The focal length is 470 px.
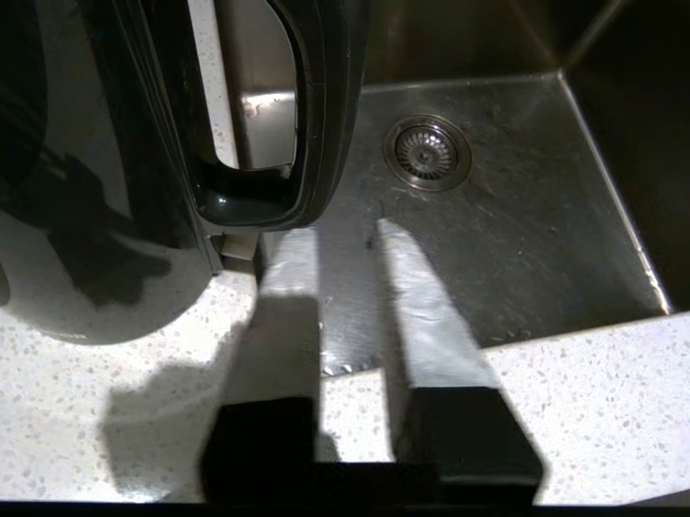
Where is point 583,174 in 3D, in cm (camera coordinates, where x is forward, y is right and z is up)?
(61.7, 30.0, 10.5)

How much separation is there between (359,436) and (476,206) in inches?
15.72

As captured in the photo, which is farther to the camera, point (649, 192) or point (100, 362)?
point (649, 192)

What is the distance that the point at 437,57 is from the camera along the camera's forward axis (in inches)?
23.90

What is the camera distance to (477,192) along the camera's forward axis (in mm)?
595

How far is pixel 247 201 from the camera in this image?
7.82 inches

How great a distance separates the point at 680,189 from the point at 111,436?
23.40 inches

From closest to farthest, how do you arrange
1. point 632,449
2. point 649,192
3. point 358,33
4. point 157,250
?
1. point 358,33
2. point 157,250
3. point 632,449
4. point 649,192

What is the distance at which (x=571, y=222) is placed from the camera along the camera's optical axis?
0.598 m

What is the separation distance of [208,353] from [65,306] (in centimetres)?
8.5

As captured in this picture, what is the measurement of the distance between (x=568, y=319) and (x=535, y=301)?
0.137 ft

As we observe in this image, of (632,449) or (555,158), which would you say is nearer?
(632,449)

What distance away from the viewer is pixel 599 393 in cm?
29.6

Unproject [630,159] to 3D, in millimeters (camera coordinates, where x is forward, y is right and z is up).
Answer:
(587, 339, 118)

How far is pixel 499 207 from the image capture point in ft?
1.945

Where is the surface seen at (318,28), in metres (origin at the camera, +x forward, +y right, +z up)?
(0.105, -0.006, 0.051)

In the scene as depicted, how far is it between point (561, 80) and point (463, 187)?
22.7cm

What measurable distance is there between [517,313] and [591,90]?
0.310 m

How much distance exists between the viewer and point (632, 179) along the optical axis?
58.7 cm

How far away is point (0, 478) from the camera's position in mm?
223

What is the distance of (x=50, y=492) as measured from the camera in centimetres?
22.4

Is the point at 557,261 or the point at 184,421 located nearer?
the point at 184,421

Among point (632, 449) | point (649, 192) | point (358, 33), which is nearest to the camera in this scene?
point (358, 33)
